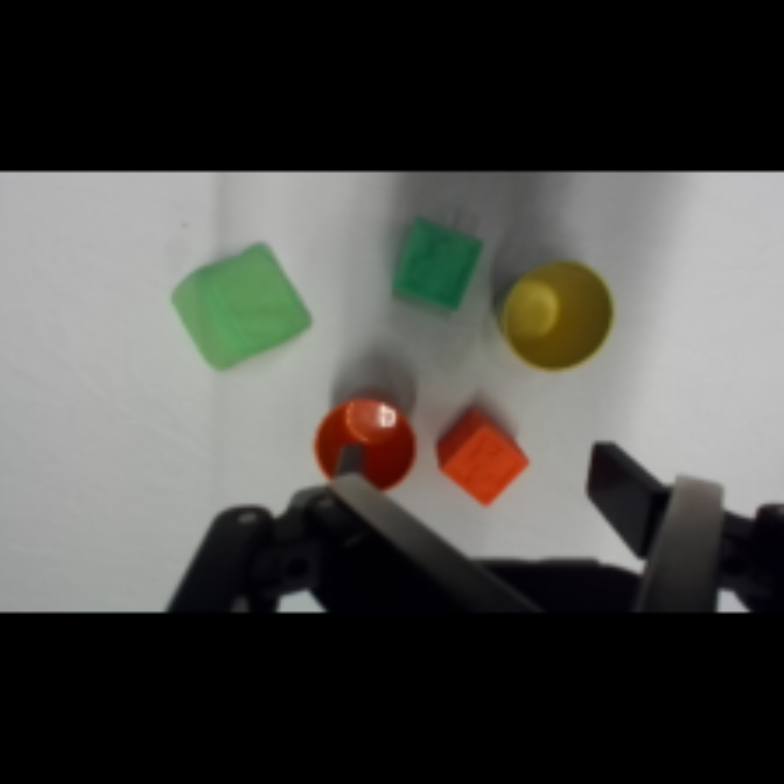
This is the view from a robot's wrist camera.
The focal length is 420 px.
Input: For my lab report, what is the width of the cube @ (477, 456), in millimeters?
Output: 67
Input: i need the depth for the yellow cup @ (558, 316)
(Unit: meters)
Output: 0.378
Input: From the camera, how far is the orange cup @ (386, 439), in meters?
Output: 0.407
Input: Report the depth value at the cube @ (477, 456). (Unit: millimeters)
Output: 363
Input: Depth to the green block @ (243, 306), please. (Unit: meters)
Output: 0.348
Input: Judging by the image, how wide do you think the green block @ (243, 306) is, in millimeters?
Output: 98
